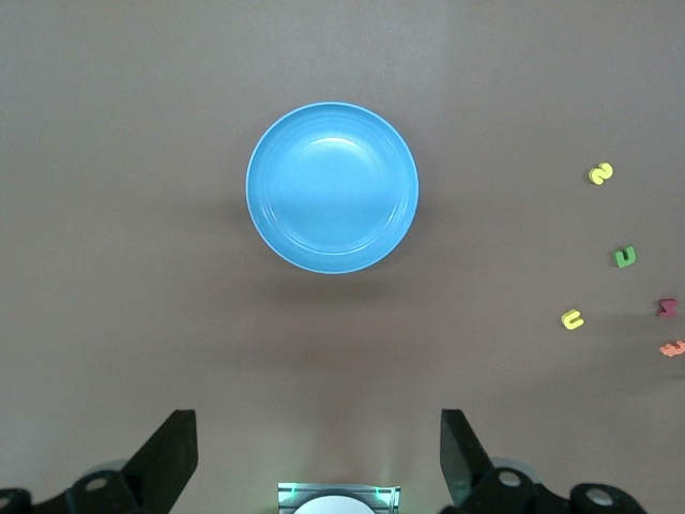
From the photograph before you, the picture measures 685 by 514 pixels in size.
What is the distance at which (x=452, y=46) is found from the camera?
0.449 meters

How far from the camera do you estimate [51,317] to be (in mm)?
546

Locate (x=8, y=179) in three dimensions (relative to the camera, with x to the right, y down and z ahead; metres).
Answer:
(-0.400, -0.097, 0.486)

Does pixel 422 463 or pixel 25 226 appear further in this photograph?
pixel 422 463

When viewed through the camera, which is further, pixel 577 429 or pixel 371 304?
pixel 577 429

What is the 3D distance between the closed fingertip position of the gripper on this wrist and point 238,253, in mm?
386

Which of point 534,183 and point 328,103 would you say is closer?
point 328,103

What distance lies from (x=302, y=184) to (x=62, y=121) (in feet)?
0.919

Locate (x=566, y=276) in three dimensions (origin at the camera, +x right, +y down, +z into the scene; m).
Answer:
(0.290, 0.020, 0.541)

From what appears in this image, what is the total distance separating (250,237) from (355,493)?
1.466 feet

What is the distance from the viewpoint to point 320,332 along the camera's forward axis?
0.560 m

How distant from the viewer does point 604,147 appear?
48.7cm

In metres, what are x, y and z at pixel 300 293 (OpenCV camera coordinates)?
(-0.059, 0.042, 0.541)

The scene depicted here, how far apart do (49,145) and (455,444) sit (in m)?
0.547

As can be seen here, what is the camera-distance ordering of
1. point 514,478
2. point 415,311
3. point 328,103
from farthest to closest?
point 415,311 → point 328,103 → point 514,478

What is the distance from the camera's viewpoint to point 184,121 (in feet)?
1.541

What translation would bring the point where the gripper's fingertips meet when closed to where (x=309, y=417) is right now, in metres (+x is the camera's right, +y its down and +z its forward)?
(-0.042, 0.166, 0.443)

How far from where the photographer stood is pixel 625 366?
59.0cm

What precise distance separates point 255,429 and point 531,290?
44.0 centimetres

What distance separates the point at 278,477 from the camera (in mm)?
646

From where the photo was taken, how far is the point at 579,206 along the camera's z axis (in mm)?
510

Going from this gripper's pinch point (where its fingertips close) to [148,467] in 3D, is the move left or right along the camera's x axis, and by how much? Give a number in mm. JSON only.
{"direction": "left", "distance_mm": 45}

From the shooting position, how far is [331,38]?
44.5 cm

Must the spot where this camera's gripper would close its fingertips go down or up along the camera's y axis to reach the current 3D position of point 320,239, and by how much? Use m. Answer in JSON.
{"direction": "up", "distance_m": 0.090}

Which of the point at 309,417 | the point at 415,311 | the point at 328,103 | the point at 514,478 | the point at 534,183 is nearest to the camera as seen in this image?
the point at 514,478

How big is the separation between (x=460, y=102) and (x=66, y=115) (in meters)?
0.446

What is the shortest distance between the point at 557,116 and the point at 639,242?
0.203 meters
